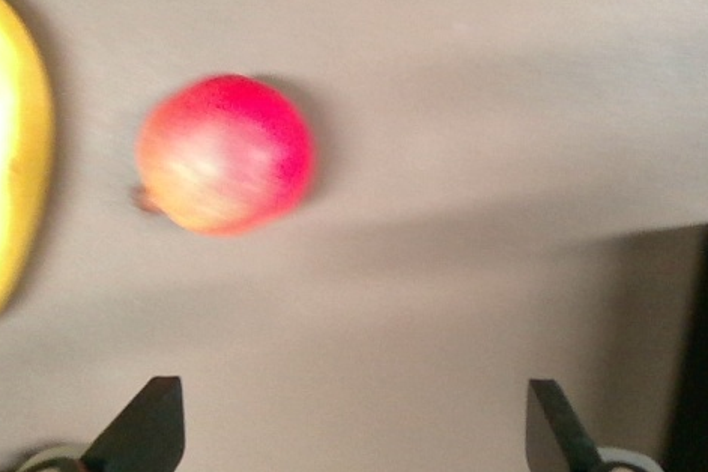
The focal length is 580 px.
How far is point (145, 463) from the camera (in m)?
0.127
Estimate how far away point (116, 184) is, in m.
0.313
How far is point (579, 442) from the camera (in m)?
0.118
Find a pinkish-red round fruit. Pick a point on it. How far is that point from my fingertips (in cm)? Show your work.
Where the fingertips would meet: at (354, 410), depth: about 16.4 cm
Pinkish-red round fruit: at (224, 149), depth: about 24.4 cm
Forward = object depth - fingertip depth = 24.4 - 16.4 = 8.0 cm
Right of the fingertips: about -5.9 cm
Down from the fingertips: about -7.9 cm
Straight-line distance = sqrt(forward^2 + right^2 + down^2) = sqrt(8.0^2 + (-5.9)^2 + (-7.9)^2) = 12.7 cm
